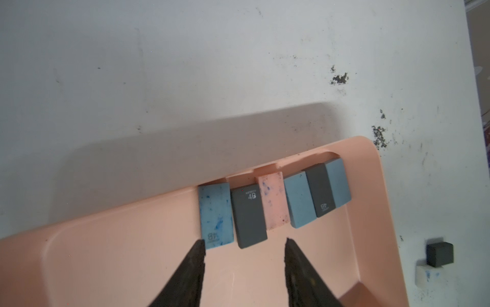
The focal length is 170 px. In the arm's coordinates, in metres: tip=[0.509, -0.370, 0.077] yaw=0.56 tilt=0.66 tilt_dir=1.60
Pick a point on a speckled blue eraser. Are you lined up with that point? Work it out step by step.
Speckled blue eraser: pixel (215, 203)
Spot straight below the gripper: (224, 224)
Error right in the picture ≈ -0.007 m
Error up in the picture ≈ 0.016 m
Picture right, in the arm's axes = (cos(yaw), sin(yaw)) = (cos(0.56), sin(0.56)) = (0.847, 0.531)
Picture up, in the arm's axes = (-sin(yaw), cos(yaw)) = (-0.531, 0.847)
Move = error right × picture right + error up × picture up = -0.007 × (0.847, 0.531) + 0.016 × (-0.531, 0.847) = (-0.014, 0.010) m
Goal = tip + move = (0.509, -0.370) + (-0.014, 0.010) = (0.495, -0.360) m
Distance to move = √((-0.014)² + 0.010²) = 0.017 m
Lined up (within 0.02 m)? 0.017 < 0.02, so yes
